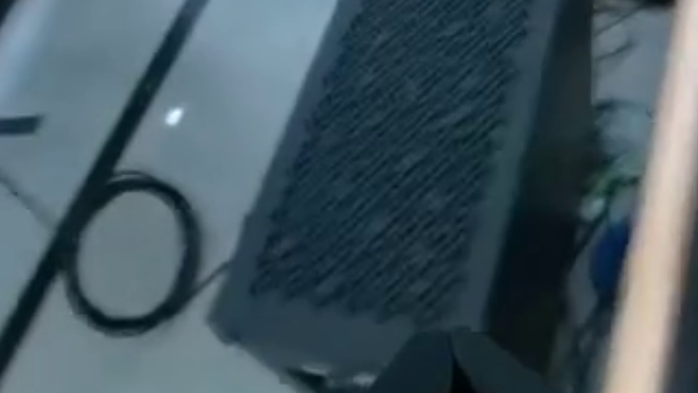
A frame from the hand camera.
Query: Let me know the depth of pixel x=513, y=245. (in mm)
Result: It's about 586 millimetres away.
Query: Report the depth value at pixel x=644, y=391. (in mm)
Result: It's roughly 216 millimetres from the lens.
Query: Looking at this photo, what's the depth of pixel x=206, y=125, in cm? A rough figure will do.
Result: 152 centimetres.
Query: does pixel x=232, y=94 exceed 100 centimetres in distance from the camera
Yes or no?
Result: Yes
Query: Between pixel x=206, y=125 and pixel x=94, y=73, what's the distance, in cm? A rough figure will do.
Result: approx 38 centimetres
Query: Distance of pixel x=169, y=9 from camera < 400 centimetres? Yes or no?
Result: Yes
